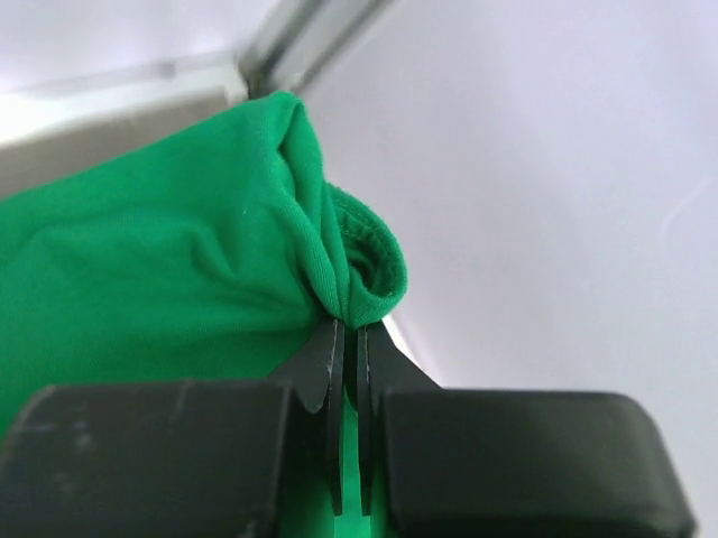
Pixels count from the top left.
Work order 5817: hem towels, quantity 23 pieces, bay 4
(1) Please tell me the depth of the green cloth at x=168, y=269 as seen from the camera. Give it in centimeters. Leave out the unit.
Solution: 13.3
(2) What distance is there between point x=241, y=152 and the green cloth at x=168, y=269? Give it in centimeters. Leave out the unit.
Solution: 4.2
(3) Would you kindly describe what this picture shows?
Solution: A gripper with two dark fingers is pinching a folded piece of green fabric in front of a pale, out-of-focus background.
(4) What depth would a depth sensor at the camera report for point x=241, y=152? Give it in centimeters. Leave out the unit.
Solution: 13.7
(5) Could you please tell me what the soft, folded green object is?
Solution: A piece of green fabric
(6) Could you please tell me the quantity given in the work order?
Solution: The quantity in the work order is 23 pieces.
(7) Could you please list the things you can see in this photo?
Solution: A piece of green fabric, two dark gripper fingers and a pale, blurry background are in view.
